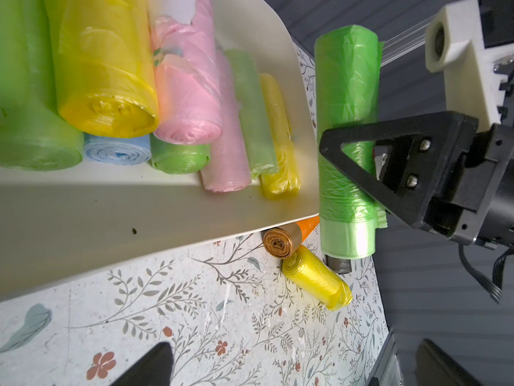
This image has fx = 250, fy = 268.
If the screen darkens row by row starting at the bottom, which of the bright green roll at pixel column 247, row 83 or the pink roll at pixel column 225, row 173 goes dark first?
[a] the pink roll
[b] the bright green roll
a
In the camera image, if the gripper moves a little to the left, is it moving toward or away from the paler green roll at pixel column 37, row 143?
[a] toward
[b] away from
a
If you set aside whichever of the paler green roll at pixel column 37, row 143 and the pink roll at pixel column 225, row 173 is farther from the camera, is the paler green roll at pixel column 37, row 143 what remains?
[a] yes
[b] no
a
Which way, right or left in the camera's view, would the pink roll at pixel column 225, row 173 move if kicked on the side turned away from the paler green roll at pixel column 37, row 143?
[a] left
[b] right
a
